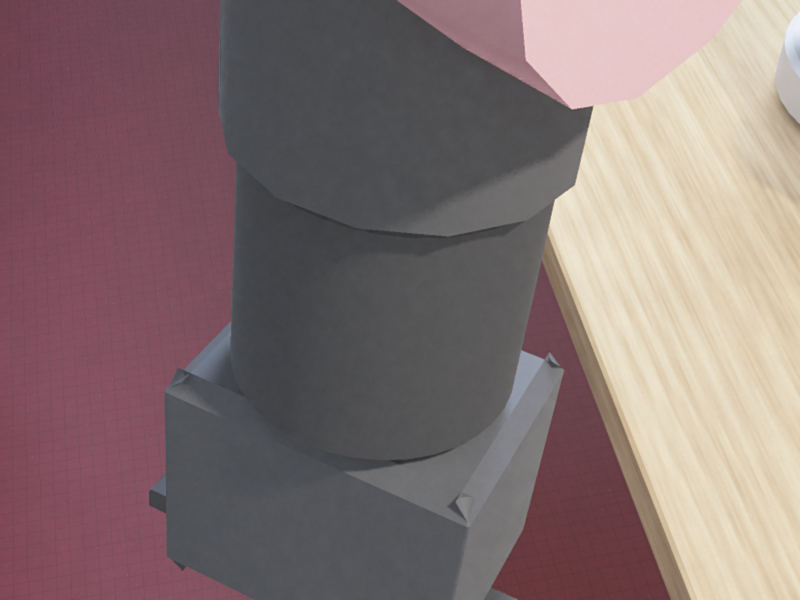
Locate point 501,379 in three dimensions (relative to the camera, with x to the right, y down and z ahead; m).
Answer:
(0.019, 0.015, 0.238)

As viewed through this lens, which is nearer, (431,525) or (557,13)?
(557,13)

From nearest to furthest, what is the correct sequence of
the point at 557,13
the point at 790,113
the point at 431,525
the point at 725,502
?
the point at 557,13
the point at 431,525
the point at 725,502
the point at 790,113

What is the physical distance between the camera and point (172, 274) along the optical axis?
194.4 cm

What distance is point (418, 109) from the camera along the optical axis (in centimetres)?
18.5

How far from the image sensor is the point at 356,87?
0.184 metres

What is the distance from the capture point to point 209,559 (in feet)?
0.911

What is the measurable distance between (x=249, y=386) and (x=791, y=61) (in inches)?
24.39

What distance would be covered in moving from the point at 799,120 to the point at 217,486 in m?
0.607

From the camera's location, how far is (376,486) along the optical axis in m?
0.239

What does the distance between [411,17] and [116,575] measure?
60.01 inches

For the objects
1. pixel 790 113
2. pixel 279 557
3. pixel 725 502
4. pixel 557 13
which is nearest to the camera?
pixel 557 13

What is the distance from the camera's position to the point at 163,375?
5.960 ft

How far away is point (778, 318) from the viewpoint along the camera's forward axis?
683 mm

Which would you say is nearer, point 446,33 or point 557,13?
point 557,13

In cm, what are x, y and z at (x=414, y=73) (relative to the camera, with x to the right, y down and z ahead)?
(0.2, -3.2, 18.1)

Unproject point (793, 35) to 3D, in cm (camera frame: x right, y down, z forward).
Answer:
(24.2, -16.2, 78.9)

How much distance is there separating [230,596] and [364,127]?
1.470 meters

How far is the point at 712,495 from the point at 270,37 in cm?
47.3

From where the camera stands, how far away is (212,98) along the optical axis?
7.272 feet

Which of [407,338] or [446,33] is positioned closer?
[446,33]

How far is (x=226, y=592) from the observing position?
159.2cm

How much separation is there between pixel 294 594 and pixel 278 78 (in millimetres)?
125
